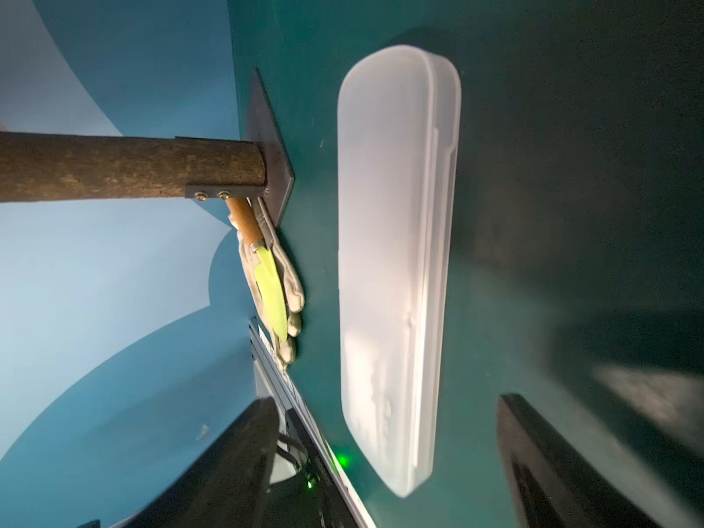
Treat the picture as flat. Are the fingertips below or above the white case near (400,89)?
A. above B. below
B. below
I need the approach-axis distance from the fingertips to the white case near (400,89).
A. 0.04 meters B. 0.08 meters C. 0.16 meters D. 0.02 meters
B. 0.08 meters
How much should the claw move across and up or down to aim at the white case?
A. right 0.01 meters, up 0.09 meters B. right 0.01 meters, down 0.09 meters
A. right 0.01 meters, up 0.09 meters
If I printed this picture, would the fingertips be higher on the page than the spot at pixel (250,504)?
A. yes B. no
A. yes
